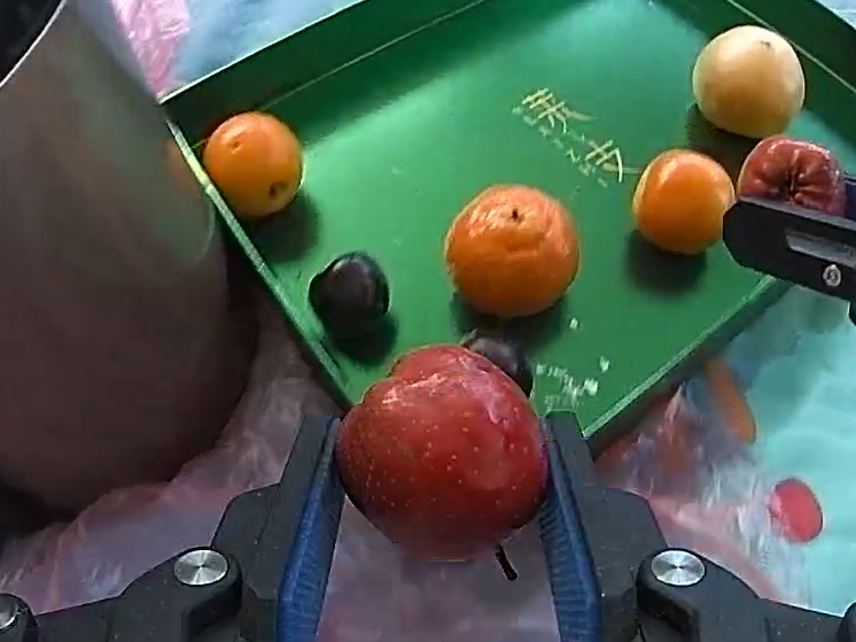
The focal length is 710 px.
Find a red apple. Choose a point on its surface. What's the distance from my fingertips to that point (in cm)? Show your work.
Where the fingertips would meet: pixel (432, 437), depth ≈ 13.1 cm
Red apple: pixel (438, 449), depth ≈ 9.7 cm
Forward = object depth - fingertip depth = 9.7 - 13.1 = -3.4 cm
Right of the fingertips ≈ 0.1 cm
Down from the fingertips ≈ -0.7 cm
Distance = √(forward² + right² + down²) = √((-3.4)² + 0.1² + (-0.7)²) = 3.5 cm
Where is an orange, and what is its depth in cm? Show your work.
Location: (515, 257)
Edge pixels: (444, 250), (578, 250)
Span in the image = 578 - 444 = 134 px
True span ≈ 4.5 cm
Depth = focal length × true span / span in the image = 710 × 4.5 / 134 = 23.8 cm
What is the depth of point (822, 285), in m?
0.146
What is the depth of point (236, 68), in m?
0.298
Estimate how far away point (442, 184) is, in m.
0.289
